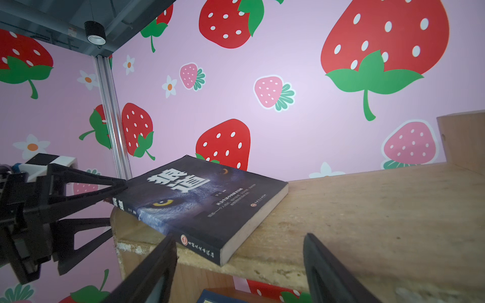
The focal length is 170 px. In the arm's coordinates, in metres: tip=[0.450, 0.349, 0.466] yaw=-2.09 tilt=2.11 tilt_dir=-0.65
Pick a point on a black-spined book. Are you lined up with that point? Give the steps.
Black-spined book: pixel (208, 202)
Where the gripper would land if it went straight down: (246, 287)
Gap right in the picture ≈ -0.031 m
Gap up in the picture ≈ 0.091 m
Picture right, in the arm's axes = (cos(yaw), sin(yaw)) = (cos(-2.09), sin(-2.09)) = (-0.496, -0.868)
Picture up, in the arm's axes = (-sin(yaw), cos(yaw)) = (0.868, -0.496)
Move = gap right × picture right + gap up × picture up = -0.031 × (-0.496, -0.868) + 0.091 × (0.868, -0.496) = (0.094, -0.018) m
New position = tip + move = (0.450, 0.349) + (0.094, -0.018) = (0.544, 0.331) m
Distance to move = √(0.094² + (-0.018)²) = 0.096 m
Lined up (within 0.02 m)? 0.096 ≥ 0.02, so no
